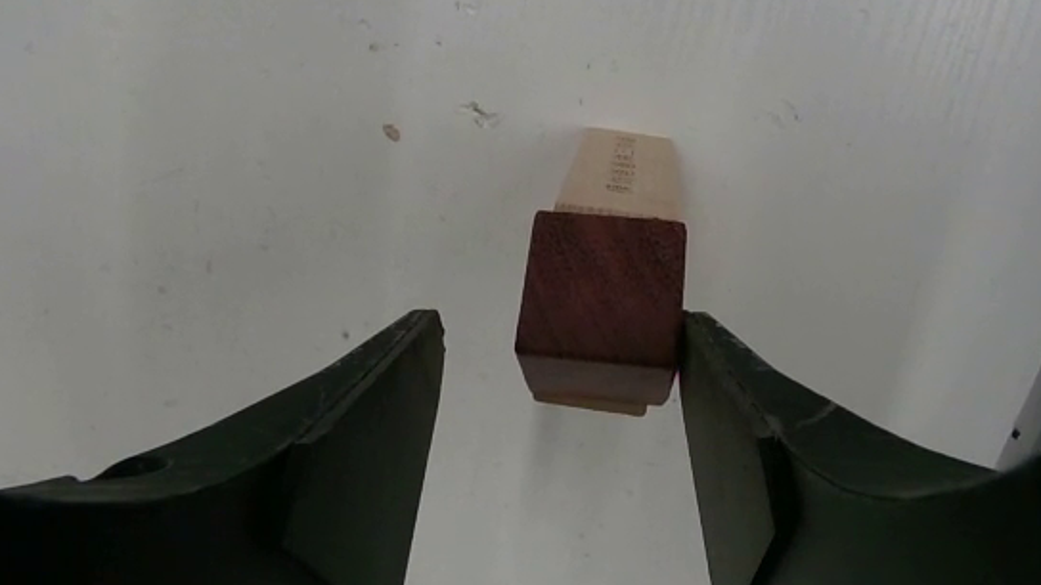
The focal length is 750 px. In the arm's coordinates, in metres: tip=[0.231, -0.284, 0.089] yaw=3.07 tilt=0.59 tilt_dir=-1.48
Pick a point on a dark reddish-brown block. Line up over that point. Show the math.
Dark reddish-brown block: at (601, 312)
Spot straight below the gripper: (554, 327)
Offset right in the image ≈ 0.011 m
Offset up in the image ≈ 0.007 m
Image right, in the arm's axes = (cos(yaw), sin(yaw)) = (cos(3.07), sin(3.07)) = (-0.997, 0.072)
Image up, in the arm's axes = (-sin(yaw), cos(yaw)) = (-0.072, -0.997)
Move = offset right * image right + offset up * image up = 0.011 * (-0.997, 0.072) + 0.007 * (-0.072, -0.997) = (-0.011, -0.006) m
New position = tip + move = (0.231, -0.284) + (-0.011, -0.006) = (0.220, -0.290) m
Length of the move = sqrt((-0.011)^2 + (-0.006)^2) = 0.013 m
Already lined up (within 0.02 m)? 0.013 < 0.02, so yes
